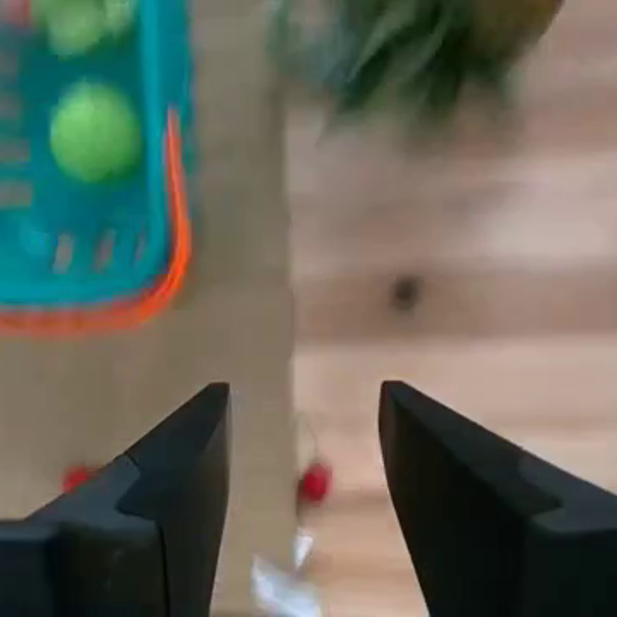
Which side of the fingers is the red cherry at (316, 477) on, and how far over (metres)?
right 0.022 meters
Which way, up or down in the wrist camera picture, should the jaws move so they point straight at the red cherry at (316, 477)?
down
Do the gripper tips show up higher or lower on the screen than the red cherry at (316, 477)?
higher
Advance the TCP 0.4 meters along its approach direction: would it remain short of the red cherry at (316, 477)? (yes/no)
no
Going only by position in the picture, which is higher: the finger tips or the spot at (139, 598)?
the finger tips
